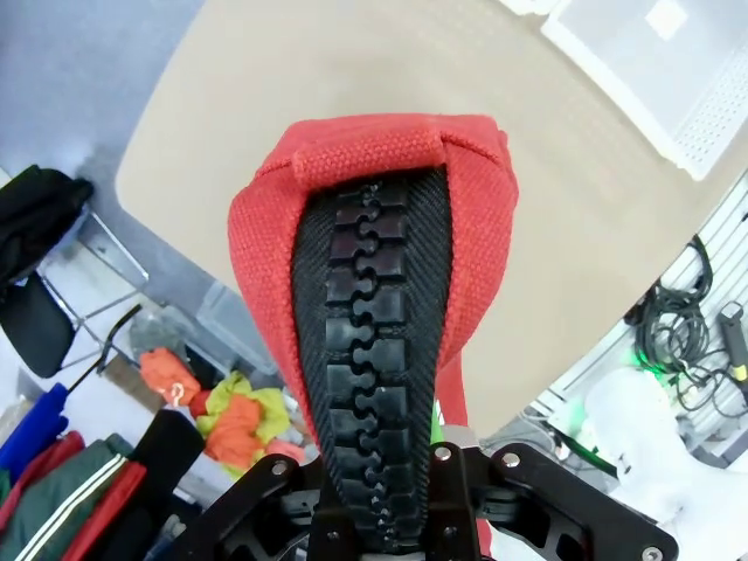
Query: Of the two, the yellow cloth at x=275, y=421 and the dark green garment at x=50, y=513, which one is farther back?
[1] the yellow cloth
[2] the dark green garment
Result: [1] the yellow cloth
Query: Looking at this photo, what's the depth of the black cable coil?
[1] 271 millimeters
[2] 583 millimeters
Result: [2] 583 millimeters
